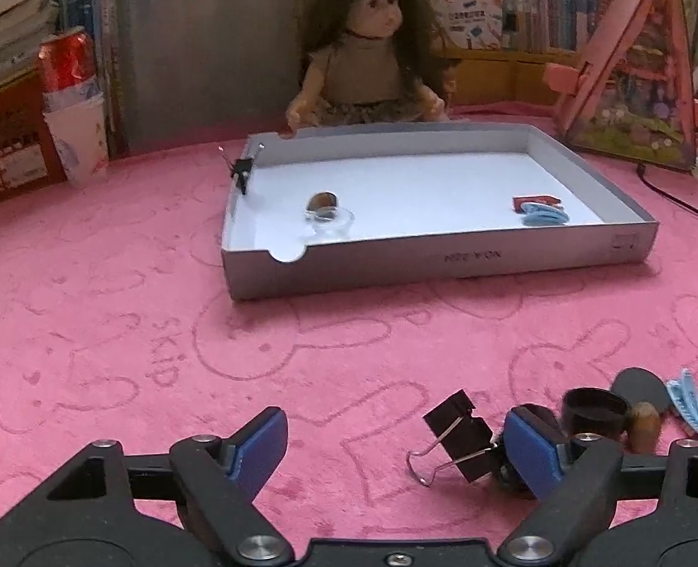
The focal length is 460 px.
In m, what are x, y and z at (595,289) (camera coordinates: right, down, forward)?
(0.163, 0.002, 0.274)

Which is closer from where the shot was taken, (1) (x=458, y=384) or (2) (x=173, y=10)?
(1) (x=458, y=384)

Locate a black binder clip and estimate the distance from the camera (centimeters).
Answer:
(456, 439), 15.0 centimeters

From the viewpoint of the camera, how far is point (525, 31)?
58.4 centimetres

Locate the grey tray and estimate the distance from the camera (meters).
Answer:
(444, 264), 0.274 meters

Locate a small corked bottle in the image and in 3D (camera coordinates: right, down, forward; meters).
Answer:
(330, 215), at (-0.014, -0.051, 0.345)

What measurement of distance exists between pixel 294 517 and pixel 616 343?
20.0cm

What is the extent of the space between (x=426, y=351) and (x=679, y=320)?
17.5cm

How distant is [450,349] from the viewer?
0.235m

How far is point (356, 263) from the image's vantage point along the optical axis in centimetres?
26.6

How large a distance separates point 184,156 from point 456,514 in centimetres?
47.7

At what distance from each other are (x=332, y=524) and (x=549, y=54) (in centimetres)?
72.4

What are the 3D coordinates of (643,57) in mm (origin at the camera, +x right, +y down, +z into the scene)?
(337, -275, 411)

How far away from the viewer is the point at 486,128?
0.456 metres

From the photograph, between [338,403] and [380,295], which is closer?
[338,403]

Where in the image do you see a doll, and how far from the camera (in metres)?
(370, 70), 0.492 metres

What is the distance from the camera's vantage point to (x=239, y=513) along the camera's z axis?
69 mm

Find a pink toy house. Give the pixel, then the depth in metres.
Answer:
[635,89], 0.438 metres

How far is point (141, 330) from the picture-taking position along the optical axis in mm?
257

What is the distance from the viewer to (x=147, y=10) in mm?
456

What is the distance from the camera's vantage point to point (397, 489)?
0.173 meters

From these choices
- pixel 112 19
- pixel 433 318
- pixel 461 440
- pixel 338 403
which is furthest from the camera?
pixel 112 19
